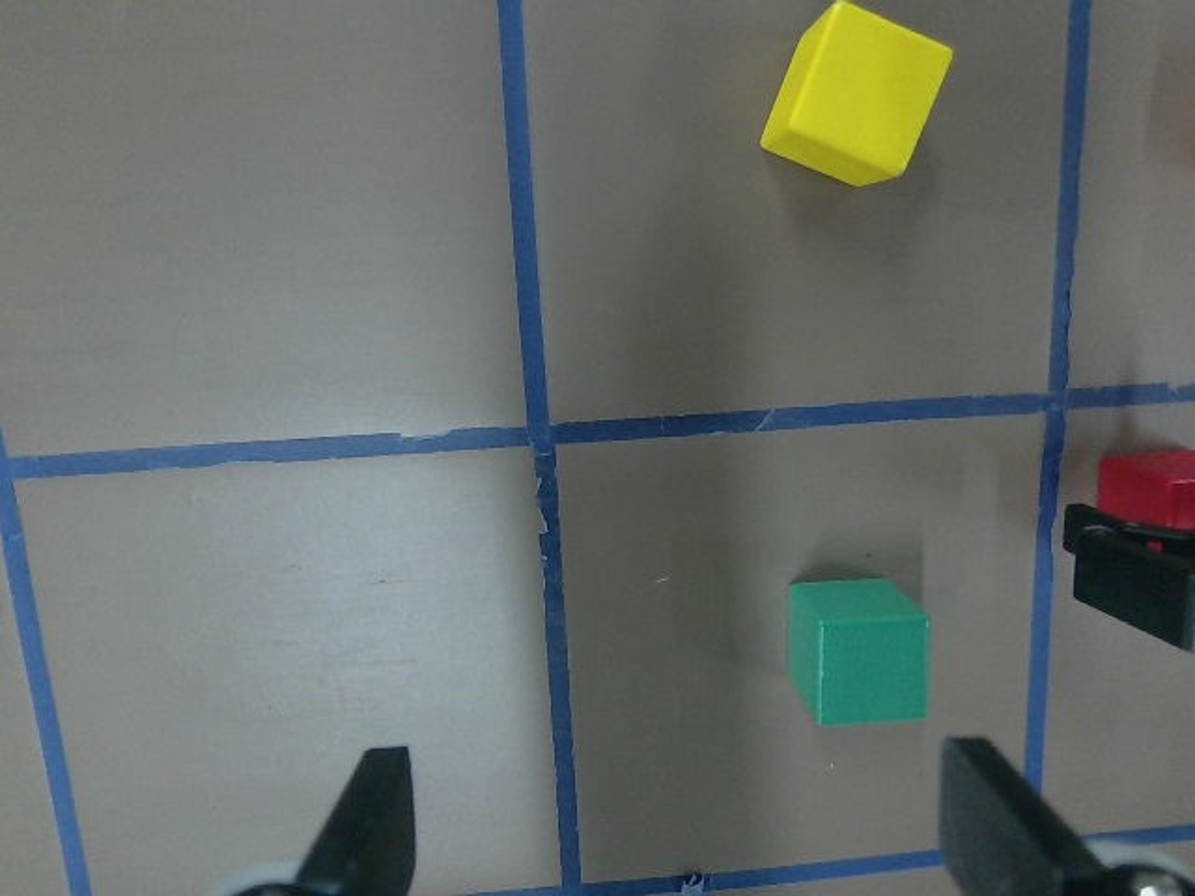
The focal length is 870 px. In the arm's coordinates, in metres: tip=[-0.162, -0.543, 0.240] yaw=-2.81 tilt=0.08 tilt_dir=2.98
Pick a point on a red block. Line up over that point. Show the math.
Red block: at (1143, 486)
Where the gripper would land: (596, 497)
Offset right in the picture ≈ 0.242 m
Offset up in the picture ≈ 0.002 m
Picture right, in the arm's axes = (cos(yaw), sin(yaw)) = (cos(-2.81), sin(-2.81)) = (-0.946, -0.326)
Picture up, in the arm's axes = (-sin(yaw), cos(yaw)) = (0.326, -0.946)
Move = offset right · picture right + offset up · picture up = 0.242 · (-0.946, -0.326) + 0.002 · (0.326, -0.946) = (-0.228, -0.081) m
Goal = tip + move = (-0.162, -0.543) + (-0.228, -0.081) = (-0.390, -0.624) m
Distance to move = √((-0.228)² + (-0.081)²) = 0.242 m
Lined up to begin with (within 0.02 m)? 0.242 ≥ 0.02, so no
